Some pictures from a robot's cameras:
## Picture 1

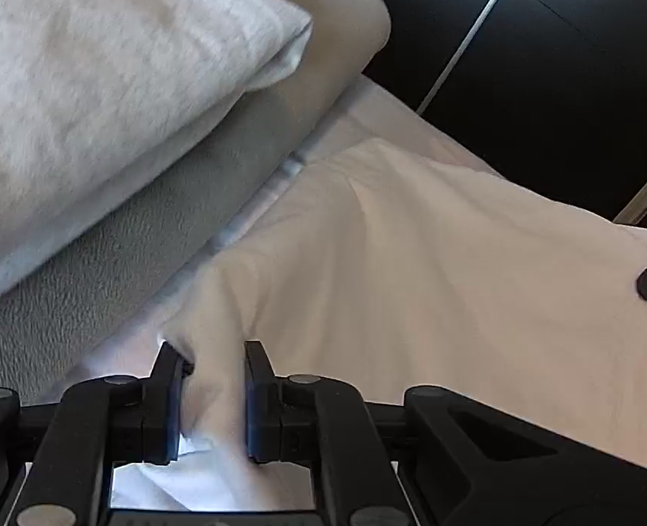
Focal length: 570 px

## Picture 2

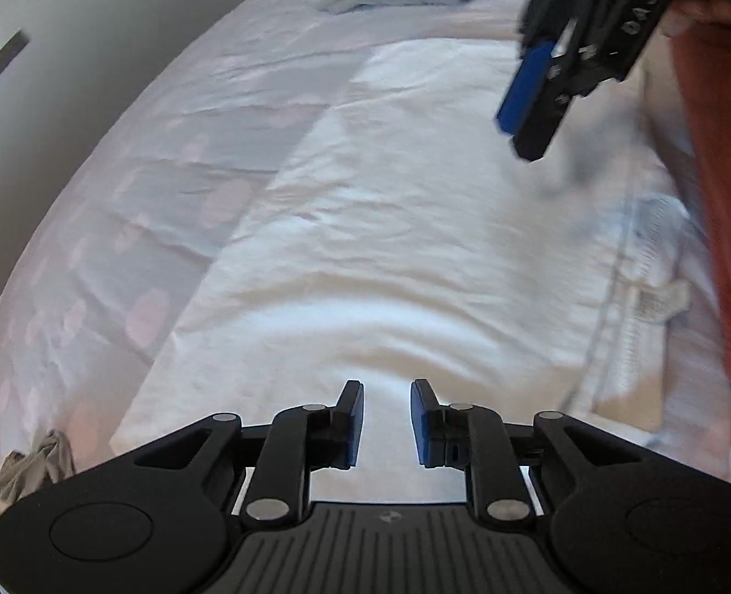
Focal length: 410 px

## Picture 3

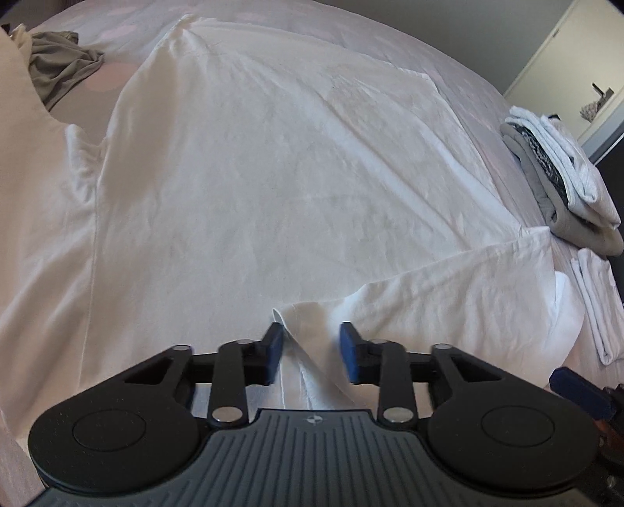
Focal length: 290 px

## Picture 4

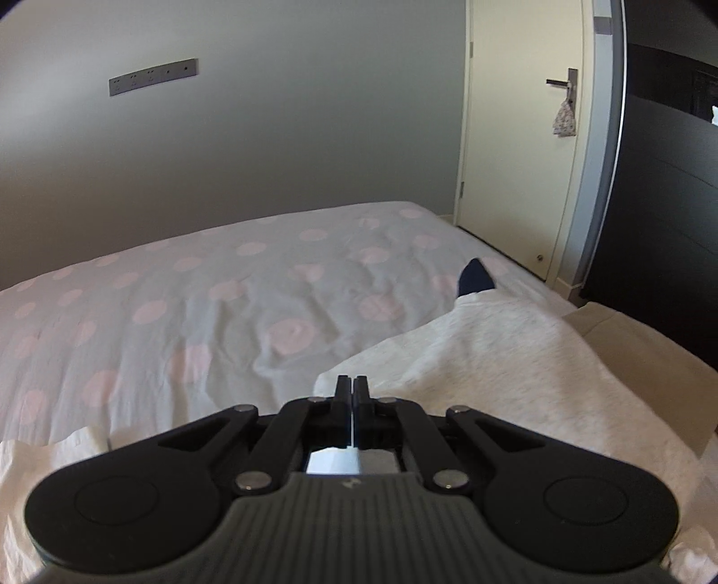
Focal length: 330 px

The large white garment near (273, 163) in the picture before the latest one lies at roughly 225 mm from the camera.
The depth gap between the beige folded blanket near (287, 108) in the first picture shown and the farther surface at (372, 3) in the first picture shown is 153 mm.
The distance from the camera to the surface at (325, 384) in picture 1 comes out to 106 mm.
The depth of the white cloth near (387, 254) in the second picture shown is 276 mm.
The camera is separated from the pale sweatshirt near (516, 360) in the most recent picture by 244 mm.
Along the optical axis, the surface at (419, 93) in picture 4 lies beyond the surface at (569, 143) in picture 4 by 369 mm.
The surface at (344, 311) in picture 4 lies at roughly 527 mm from the camera.
